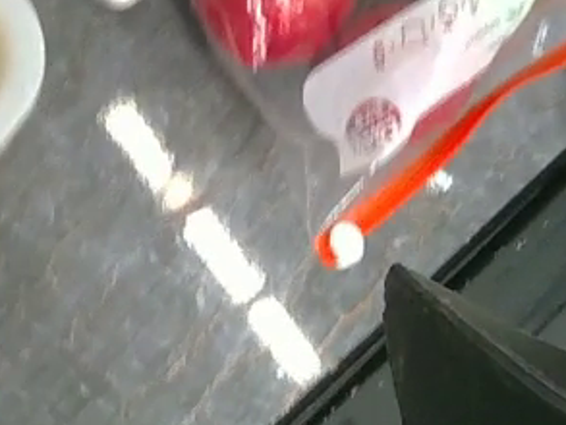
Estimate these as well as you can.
**Question:** distance from camera to the spot at <103, 331>? A rough figure will do. Tell me briefly.
**Answer:** About 15 inches.

**Question:** Estimate the distance that separates the spot at <68, 136> and the spot at <333, 12>. A rough figure will do. Tell me briefly.
**Answer:** approx 6 inches

**Question:** The spot at <395, 101> — depth? A rough figure will do. Tell me briefly.
**Answer:** Looks like 13 inches.

